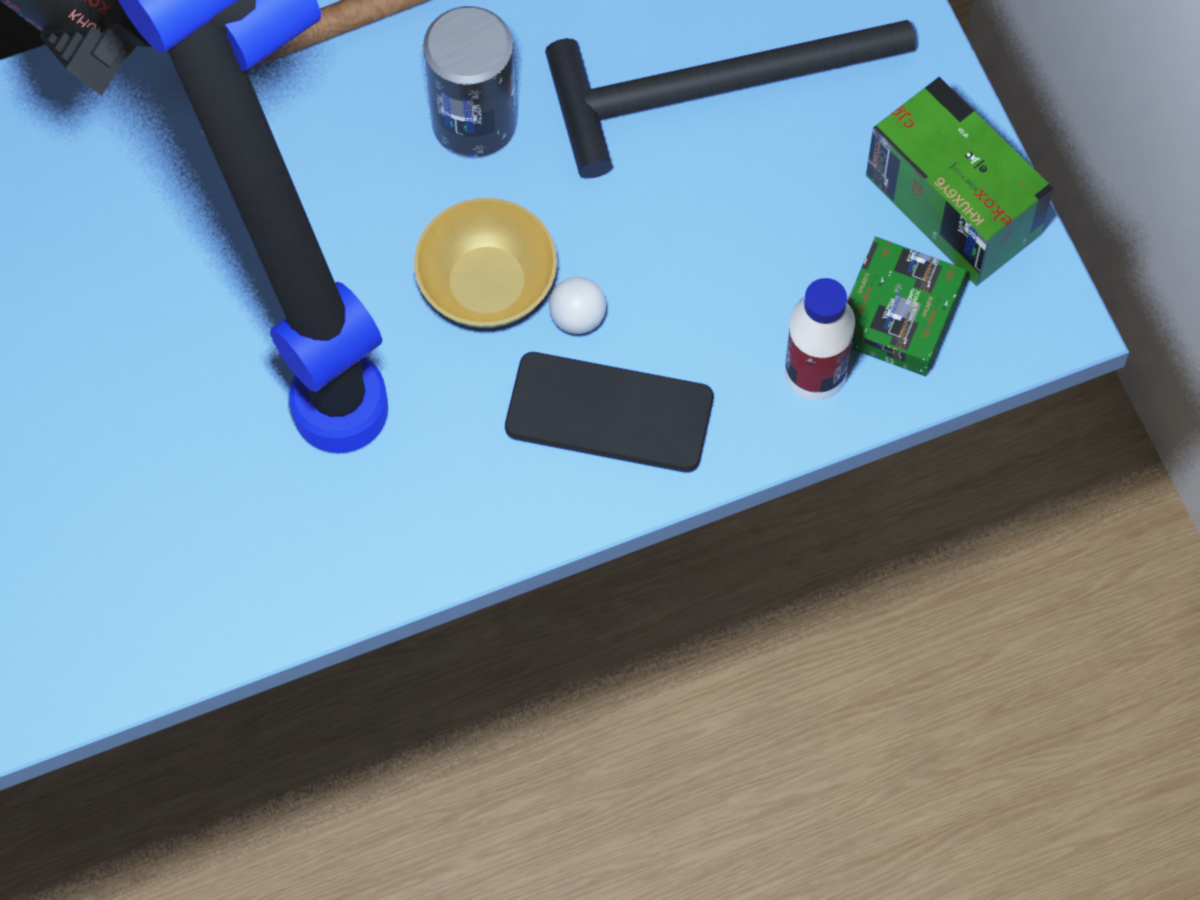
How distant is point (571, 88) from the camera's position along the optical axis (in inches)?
95.66

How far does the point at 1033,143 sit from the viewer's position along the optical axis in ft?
9.925

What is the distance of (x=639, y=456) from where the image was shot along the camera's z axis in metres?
2.329

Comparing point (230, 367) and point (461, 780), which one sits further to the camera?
point (461, 780)

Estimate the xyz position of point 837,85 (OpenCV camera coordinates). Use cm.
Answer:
(18.4, -28.2, 246.0)

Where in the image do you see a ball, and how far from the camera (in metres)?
(577,305), 2.342 metres

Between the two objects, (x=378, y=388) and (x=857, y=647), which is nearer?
(x=378, y=388)

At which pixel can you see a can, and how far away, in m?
[471, 81], 2.327 m

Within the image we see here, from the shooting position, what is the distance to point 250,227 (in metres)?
2.119

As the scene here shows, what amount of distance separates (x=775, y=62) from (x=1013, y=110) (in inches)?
26.09

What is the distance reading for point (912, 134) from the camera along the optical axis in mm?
2354

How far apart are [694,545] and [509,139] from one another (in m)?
0.642

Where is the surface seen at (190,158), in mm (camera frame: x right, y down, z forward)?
(-314, -224, 2438)

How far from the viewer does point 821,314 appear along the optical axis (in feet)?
7.350

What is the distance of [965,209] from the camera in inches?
91.71

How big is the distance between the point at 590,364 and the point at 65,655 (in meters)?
0.439

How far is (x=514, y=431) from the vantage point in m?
2.337

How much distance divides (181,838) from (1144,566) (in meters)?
0.920
